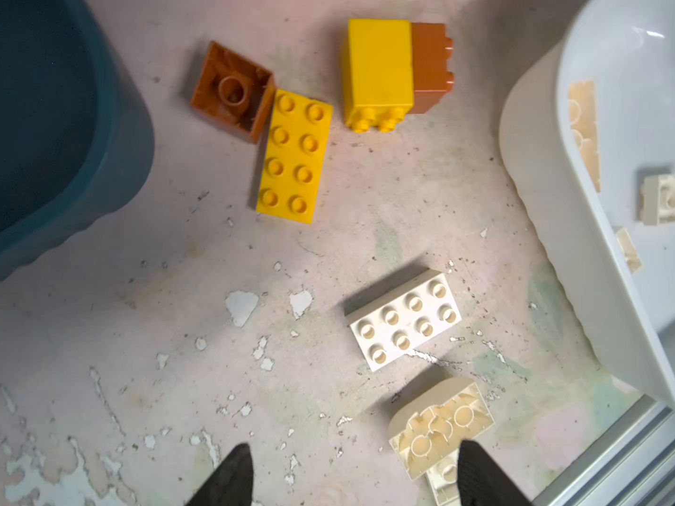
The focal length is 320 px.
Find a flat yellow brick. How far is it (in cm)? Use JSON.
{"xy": [295, 155], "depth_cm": 17.7}
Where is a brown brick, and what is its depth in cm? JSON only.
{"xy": [232, 93], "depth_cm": 16.2}
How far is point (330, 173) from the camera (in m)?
0.19
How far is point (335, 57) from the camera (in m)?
0.18
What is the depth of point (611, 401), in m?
0.25
